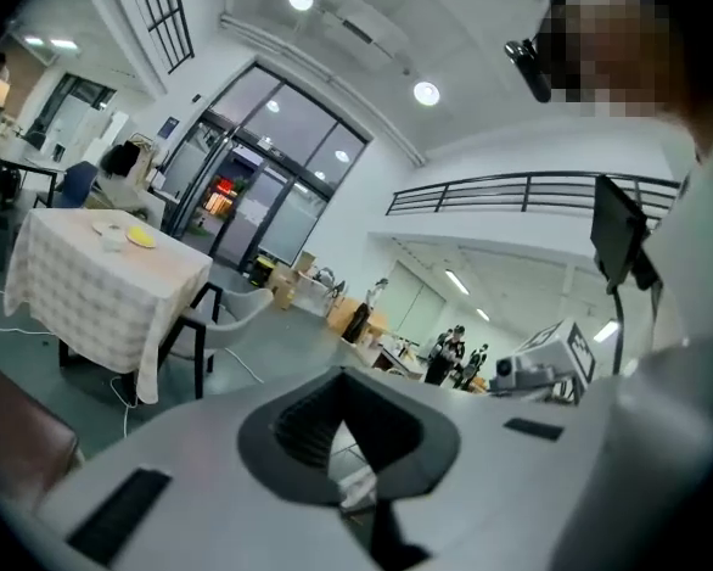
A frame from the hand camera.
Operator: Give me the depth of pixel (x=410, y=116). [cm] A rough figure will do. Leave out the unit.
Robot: 324
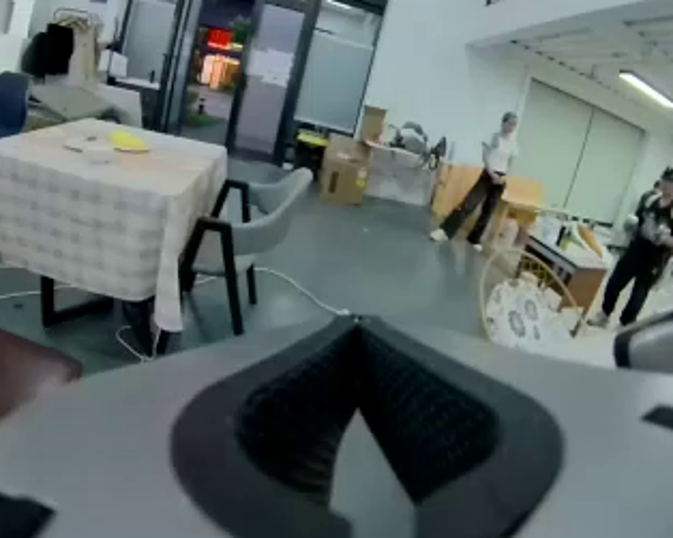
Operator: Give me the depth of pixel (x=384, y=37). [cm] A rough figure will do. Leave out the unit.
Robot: 332
